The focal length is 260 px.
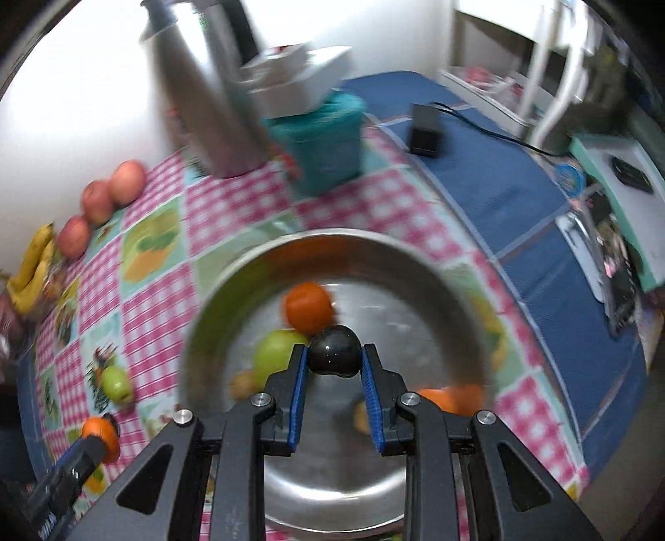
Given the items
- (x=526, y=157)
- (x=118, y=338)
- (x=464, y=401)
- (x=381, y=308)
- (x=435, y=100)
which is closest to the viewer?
(x=464, y=401)

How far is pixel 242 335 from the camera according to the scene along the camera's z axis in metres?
0.21

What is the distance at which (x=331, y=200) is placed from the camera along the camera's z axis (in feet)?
0.82

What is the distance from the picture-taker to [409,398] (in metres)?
0.08

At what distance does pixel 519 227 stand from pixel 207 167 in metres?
0.38

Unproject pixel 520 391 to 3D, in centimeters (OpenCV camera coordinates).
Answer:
(16.0, 8.9, 15.9)

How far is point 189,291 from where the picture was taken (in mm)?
233

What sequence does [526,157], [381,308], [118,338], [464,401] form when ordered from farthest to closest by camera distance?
[526,157] > [118,338] > [381,308] > [464,401]

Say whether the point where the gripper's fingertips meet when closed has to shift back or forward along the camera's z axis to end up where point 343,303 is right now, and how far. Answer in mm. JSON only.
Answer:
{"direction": "forward", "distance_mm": 79}

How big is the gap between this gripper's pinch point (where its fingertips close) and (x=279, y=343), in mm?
49

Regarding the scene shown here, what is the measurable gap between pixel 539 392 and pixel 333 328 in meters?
0.20

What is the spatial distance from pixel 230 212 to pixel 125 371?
0.22 m

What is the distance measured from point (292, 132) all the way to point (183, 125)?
5.72 inches

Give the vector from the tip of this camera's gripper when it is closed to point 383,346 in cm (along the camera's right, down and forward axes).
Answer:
(3.9, 1.0, 6.3)

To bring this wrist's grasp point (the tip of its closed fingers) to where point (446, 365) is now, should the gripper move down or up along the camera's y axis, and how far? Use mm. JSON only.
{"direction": "down", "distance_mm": 24}

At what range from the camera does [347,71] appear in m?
0.18

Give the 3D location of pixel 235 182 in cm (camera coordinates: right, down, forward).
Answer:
(-11.8, -12.8, 28.0)

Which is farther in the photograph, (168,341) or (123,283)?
(123,283)

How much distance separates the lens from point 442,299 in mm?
176

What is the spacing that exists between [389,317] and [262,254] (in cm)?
11.2

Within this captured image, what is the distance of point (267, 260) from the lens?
200mm

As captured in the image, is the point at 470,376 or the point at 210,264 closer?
the point at 470,376

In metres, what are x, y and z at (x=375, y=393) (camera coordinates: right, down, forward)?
(0.016, 0.038, 0.084)

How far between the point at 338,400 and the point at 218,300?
4.85 inches

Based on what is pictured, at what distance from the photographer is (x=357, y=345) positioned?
11.6 centimetres

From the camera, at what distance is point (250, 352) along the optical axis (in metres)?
0.20

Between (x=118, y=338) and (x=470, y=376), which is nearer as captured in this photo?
(x=470, y=376)
